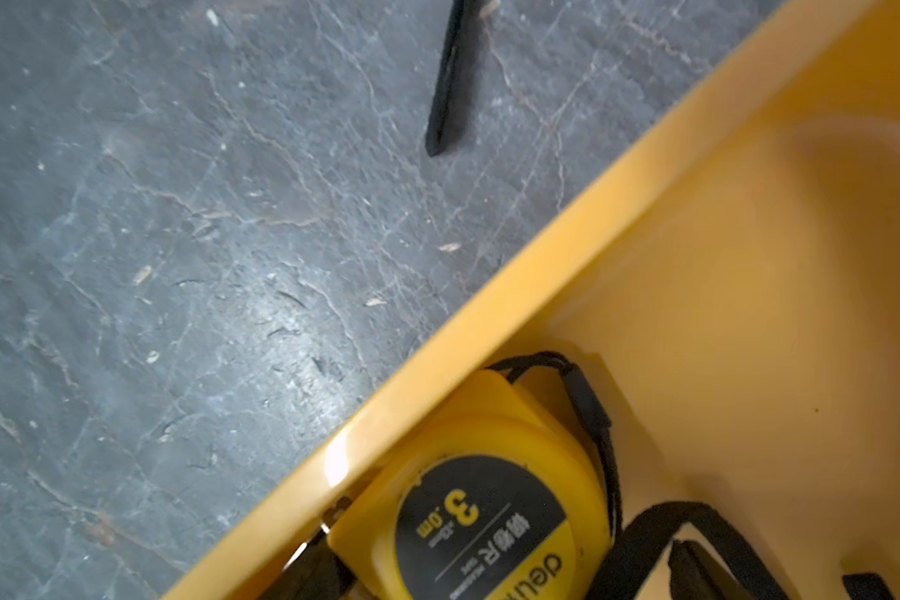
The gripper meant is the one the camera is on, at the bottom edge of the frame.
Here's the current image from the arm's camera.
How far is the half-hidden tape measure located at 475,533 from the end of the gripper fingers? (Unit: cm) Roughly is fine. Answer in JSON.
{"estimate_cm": 1}
